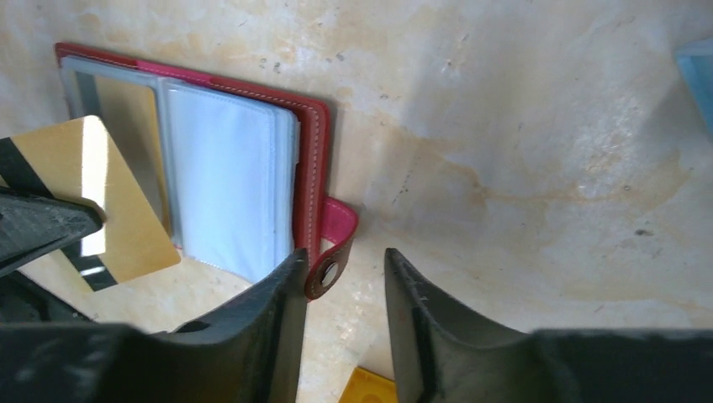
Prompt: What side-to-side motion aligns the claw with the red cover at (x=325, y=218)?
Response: Just about 1.0 centimetres to the left.

